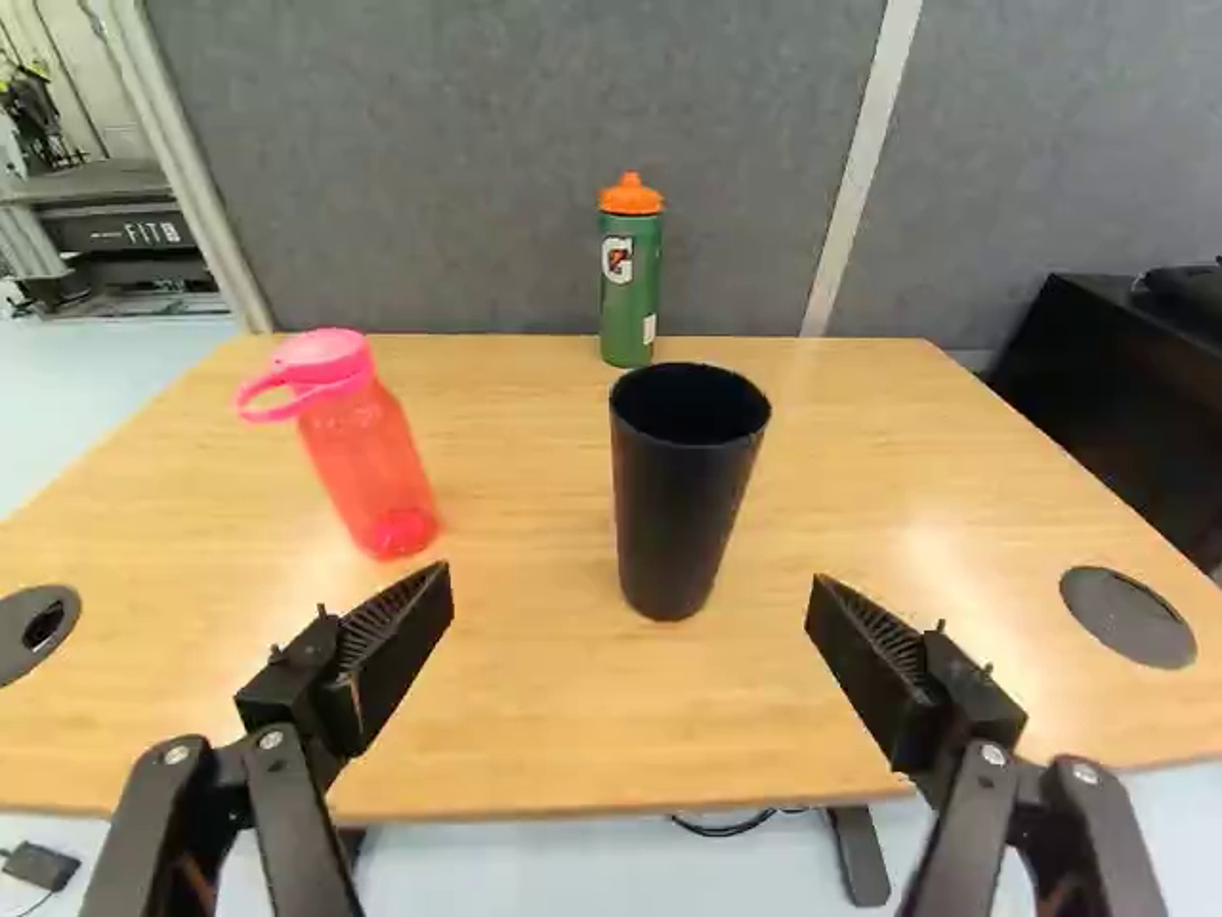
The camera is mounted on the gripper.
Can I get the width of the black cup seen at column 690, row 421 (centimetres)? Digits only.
7.1
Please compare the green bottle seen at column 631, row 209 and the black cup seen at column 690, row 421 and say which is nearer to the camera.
black cup
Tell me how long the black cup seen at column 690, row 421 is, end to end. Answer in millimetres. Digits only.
165
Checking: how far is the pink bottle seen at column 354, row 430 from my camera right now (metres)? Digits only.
0.283
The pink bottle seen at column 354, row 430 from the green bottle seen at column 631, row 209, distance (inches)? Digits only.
15.1
